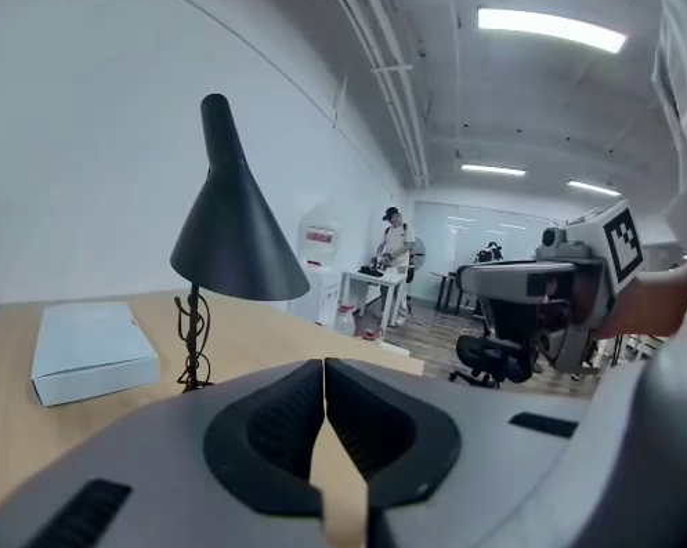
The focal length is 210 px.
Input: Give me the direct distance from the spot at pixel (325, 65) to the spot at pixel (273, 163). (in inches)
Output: About 46.3 in, straight-line.
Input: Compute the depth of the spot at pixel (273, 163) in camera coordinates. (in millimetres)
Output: It's roughly 1143 mm from the lens.
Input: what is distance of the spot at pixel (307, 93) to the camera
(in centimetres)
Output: Estimated at 122.7 cm.
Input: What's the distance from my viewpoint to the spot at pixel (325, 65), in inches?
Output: I'd say 51.3 in.
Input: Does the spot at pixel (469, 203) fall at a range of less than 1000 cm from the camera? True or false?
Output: True.
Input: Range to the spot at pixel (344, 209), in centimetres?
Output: It's 218.3 cm away.
